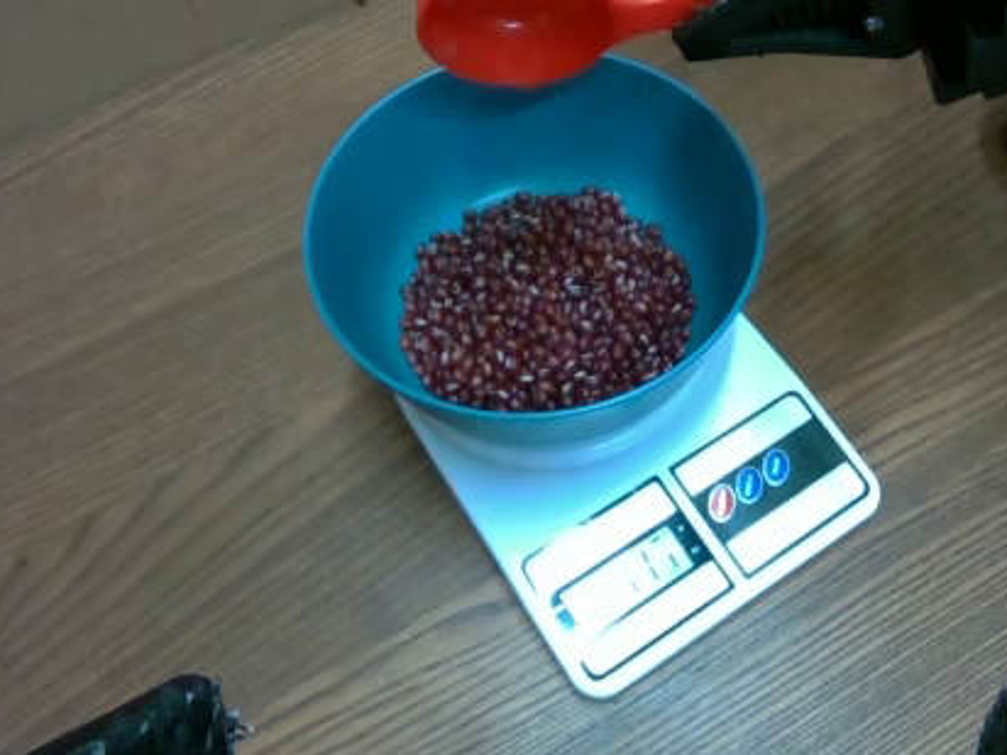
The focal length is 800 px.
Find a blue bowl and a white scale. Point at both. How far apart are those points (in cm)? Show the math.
Blue bowl: at (458, 142), depth ≈ 34.1 cm
White scale: at (648, 526), depth ≈ 32.7 cm
Difference in the image plane ≈ 18.3 cm
Depth difference = 34.1 - 32.7 = 1.4 cm
Total distance = √(difference in the image plane² + depth difference²) = √(18.3² + 1.4²) = 18.4 cm
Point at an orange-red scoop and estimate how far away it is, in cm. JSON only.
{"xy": [524, 45], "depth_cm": 26.1}
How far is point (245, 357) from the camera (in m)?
0.386
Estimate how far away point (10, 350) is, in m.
0.391
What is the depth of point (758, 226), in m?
0.286
